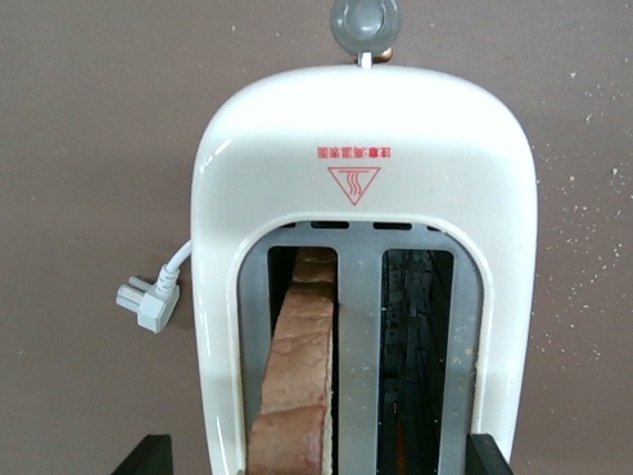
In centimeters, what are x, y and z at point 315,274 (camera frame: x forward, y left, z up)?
(20.3, 0.0, -1.5)

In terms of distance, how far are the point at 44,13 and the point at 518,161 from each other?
0.309 meters

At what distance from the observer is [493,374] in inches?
7.01

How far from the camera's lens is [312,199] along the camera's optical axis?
16.9cm

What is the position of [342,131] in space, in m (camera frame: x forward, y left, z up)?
(0.162, -0.008, 0.034)

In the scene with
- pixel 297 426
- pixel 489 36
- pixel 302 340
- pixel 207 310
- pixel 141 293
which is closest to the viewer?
pixel 297 426

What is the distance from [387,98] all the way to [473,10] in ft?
0.576

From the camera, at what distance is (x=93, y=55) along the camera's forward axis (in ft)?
1.077

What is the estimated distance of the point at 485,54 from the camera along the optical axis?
299 mm

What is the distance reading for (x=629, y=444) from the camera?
355 mm

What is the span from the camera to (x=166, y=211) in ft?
1.147

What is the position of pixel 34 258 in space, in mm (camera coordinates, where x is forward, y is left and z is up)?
(372, 203, -16)

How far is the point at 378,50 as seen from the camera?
17.2 cm

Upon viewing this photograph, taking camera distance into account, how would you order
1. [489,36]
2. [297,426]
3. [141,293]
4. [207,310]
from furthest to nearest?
[141,293]
[489,36]
[207,310]
[297,426]

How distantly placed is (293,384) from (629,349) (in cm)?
30.3

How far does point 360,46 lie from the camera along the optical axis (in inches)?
6.75

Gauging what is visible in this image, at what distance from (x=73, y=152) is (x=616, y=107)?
0.353 metres

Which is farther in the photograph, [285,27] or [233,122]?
[285,27]

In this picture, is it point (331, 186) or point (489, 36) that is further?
point (489, 36)

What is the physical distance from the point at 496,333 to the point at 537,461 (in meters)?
0.262

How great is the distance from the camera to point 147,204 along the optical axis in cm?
35.0

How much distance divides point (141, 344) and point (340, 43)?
0.949 feet

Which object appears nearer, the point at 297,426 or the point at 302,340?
the point at 297,426
